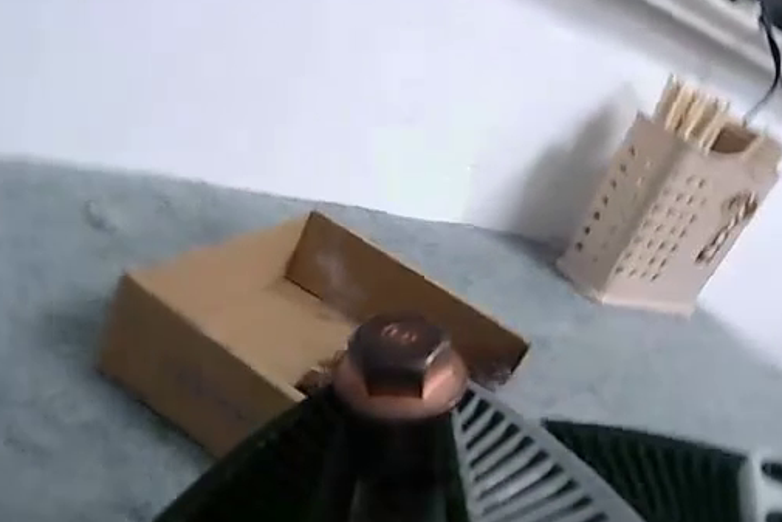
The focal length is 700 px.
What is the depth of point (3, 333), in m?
0.296
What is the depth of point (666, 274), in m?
0.634
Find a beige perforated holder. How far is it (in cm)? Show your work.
Position in the image: (672, 214)
Edges: (604, 302), (729, 115)
Apparent size = √((729 − 604)² + (302 − 115)²) = 225 px
Physical size ≈ 19.6 cm
Depth = focal length × physical size / apparent size = 700 × 19.6 / 225 = 61.0 cm
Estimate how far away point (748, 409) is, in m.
0.554
